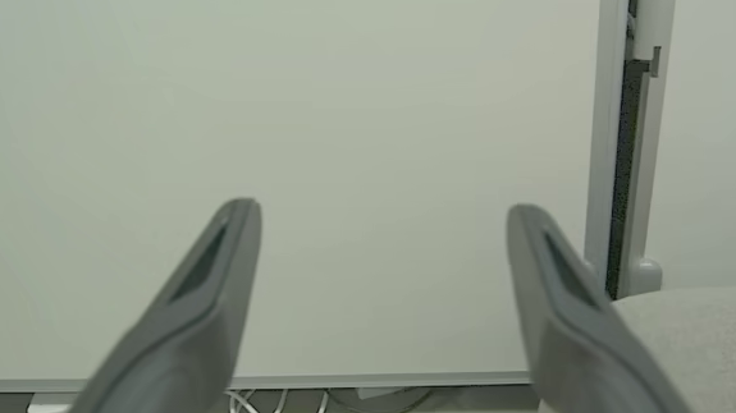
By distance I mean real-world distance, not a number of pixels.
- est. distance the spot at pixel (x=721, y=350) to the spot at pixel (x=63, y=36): 714 millimeters.
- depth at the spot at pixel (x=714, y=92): 683 millimeters.
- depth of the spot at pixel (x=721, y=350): 407 millimeters.
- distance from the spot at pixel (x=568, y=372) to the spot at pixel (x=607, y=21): 668 millimeters.
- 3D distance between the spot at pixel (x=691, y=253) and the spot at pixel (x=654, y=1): 315 millimeters.
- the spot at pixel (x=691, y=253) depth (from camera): 765 millimeters.
